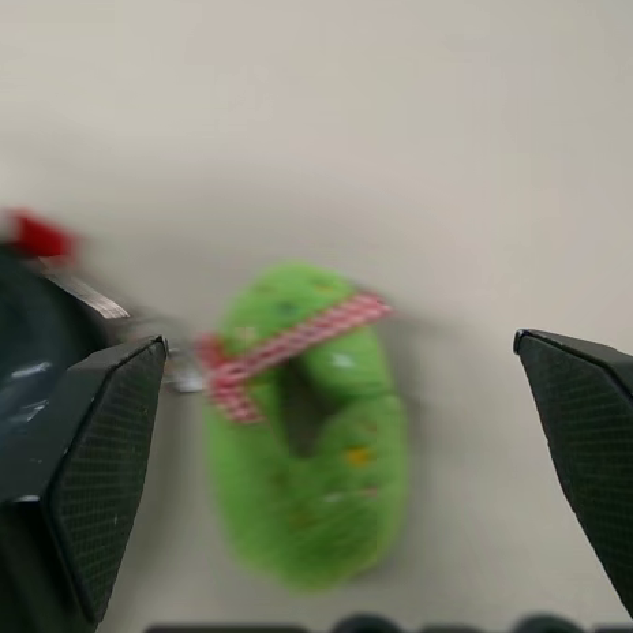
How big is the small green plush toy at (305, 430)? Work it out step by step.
Real size ~ 8.5 cm
Edges: (296, 263), (315, 589)
Size in the image = sqrt((315 - 296)**2 + (589 - 263)**2) = 327 px
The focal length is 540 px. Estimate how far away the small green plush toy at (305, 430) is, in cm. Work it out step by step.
Depth = focal length * real size / size in the image = 540 * 8.5 / 327 = 14.0 cm
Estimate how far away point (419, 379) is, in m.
0.15
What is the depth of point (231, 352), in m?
0.15
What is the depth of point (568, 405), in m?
0.09
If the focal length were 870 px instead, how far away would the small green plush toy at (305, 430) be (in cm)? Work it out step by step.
Depth = focal length * real size / size in the image = 870 * 8.5 / 327 = 22.6 cm
